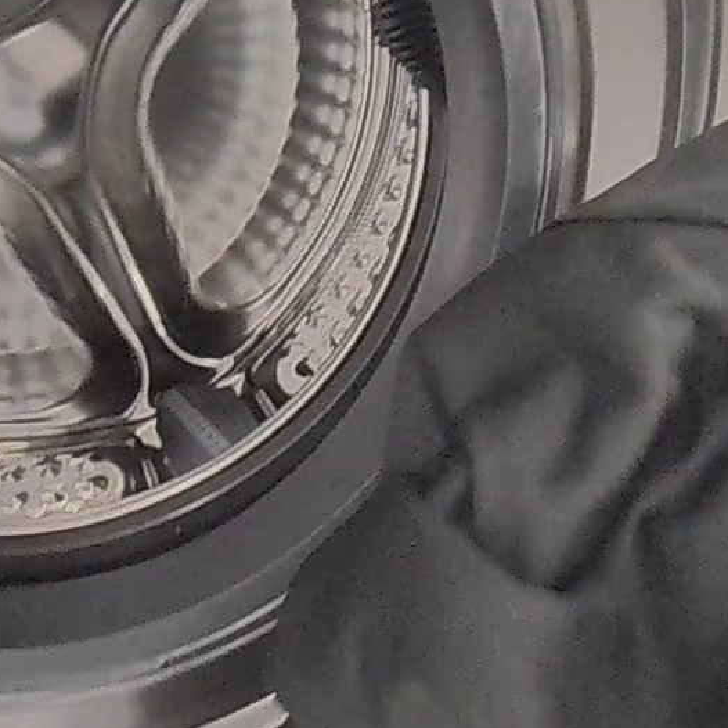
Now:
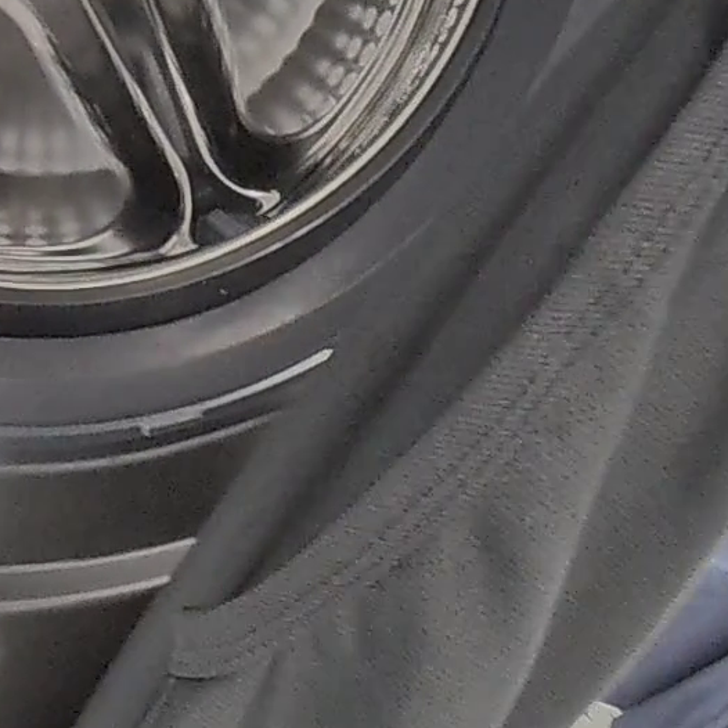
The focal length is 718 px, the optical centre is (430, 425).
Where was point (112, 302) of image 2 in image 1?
[81, 545]
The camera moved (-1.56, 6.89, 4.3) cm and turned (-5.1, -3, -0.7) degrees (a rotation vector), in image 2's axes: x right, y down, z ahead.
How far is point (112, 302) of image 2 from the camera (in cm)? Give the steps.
Same point in image 1: (81, 545)
Lens distortion: too large to triangulate
Estimated depth ≈ 25.2 cm
